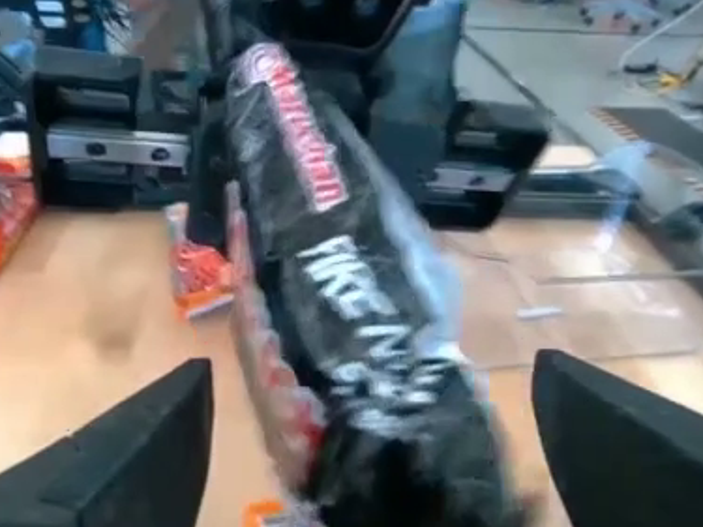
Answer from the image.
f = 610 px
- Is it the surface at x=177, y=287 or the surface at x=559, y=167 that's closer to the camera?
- Closer: the surface at x=177, y=287
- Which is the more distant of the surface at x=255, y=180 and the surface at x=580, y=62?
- Looks like the surface at x=580, y=62.
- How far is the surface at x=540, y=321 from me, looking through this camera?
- Roughly 50.9 cm from the viewpoint.
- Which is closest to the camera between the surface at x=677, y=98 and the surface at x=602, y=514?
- Should be the surface at x=602, y=514.
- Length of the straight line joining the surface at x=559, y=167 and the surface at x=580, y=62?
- Best guess: 374.7 cm.
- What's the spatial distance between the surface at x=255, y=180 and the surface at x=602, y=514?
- Roughly 8.4 cm.
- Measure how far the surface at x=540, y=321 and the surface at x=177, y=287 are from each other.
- ~29.5 cm
